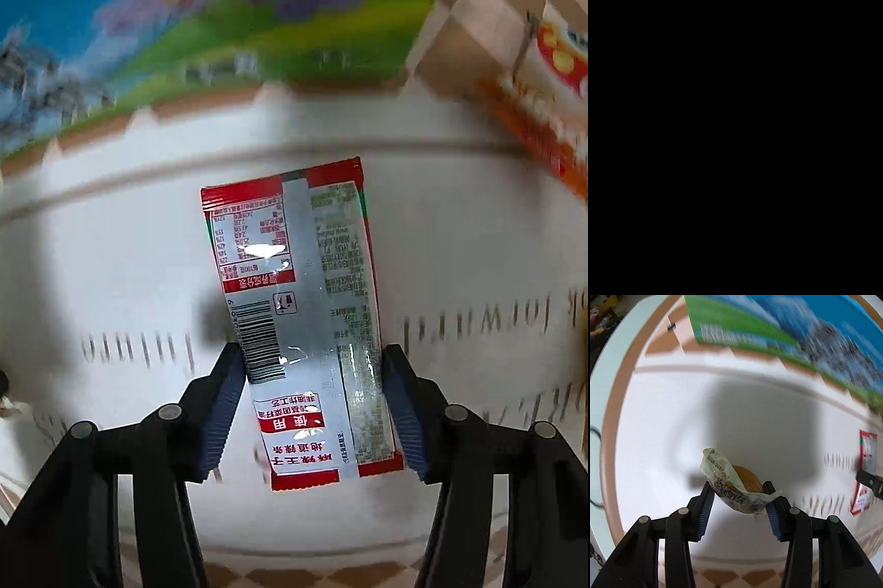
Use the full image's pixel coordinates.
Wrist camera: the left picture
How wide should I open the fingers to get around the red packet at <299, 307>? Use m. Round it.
It measures about 0.05 metres.
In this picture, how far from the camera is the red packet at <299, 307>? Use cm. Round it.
The camera is 11 centimetres from the red packet at <299, 307>.
